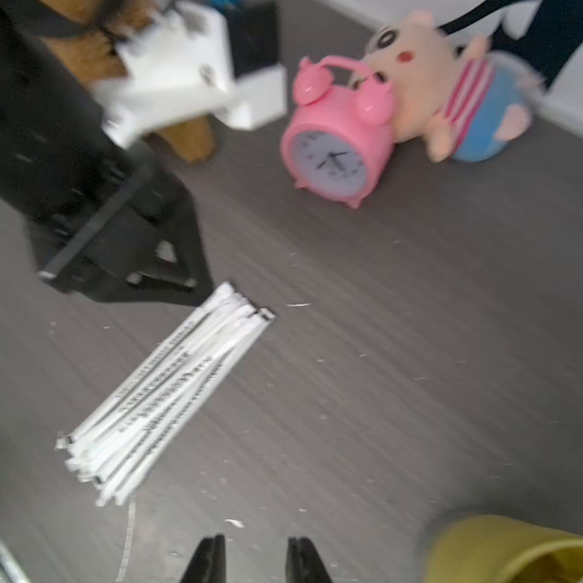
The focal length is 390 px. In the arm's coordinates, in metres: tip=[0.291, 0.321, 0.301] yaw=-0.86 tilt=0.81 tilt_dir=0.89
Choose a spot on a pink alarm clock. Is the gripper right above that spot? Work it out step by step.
Pink alarm clock: at (338, 138)
Spot straight below the gripper: (318, 497)
Error right in the picture ≈ 0.034 m
Error up in the picture ≈ 0.289 m
Picture right, in the arm's axes = (cos(yaw), sin(yaw)) = (cos(-0.86), sin(-0.86)) = (0.652, -0.758)
Picture up, in the arm's axes = (-sin(yaw), cos(yaw)) = (0.758, 0.652)
Move = error right · picture right + error up · picture up = 0.034 · (0.652, -0.758) + 0.289 · (0.758, 0.652) = (0.241, 0.163) m
New position = tip + move = (0.291, 0.321) + (0.241, 0.163) = (0.532, 0.484) m
Length of the move = √(0.241² + 0.163²) = 0.291 m
Lined up (within 0.02 m)? 0.291 ≥ 0.02, so no
